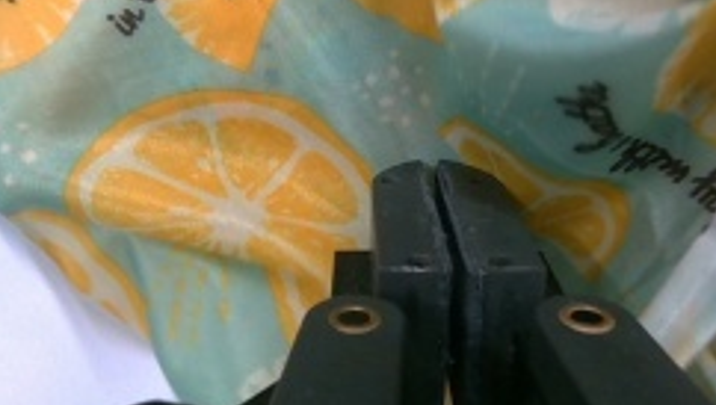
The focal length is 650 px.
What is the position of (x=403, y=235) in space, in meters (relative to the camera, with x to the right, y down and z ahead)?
(0.006, 0.004, 0.081)

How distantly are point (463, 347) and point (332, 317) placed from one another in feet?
0.055

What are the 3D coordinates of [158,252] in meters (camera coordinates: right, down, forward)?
(-0.029, 0.007, 0.095)

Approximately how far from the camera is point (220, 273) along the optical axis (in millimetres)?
94

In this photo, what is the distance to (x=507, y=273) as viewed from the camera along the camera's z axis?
0.238 ft

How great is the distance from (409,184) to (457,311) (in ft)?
0.072

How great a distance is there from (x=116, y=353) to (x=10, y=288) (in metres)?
0.030

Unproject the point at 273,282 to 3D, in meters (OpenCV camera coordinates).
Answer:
(-0.012, 0.011, 0.094)

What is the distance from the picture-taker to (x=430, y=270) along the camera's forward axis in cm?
7.5

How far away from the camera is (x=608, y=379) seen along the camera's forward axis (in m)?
0.058

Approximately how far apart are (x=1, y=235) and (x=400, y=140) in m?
0.088

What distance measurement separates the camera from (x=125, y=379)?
10.9 centimetres

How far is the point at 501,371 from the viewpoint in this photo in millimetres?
75

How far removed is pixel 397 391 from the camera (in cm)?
5.9

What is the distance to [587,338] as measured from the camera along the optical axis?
0.209 feet

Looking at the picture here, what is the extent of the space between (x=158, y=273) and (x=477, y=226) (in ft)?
0.154

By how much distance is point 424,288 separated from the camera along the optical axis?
0.075 meters
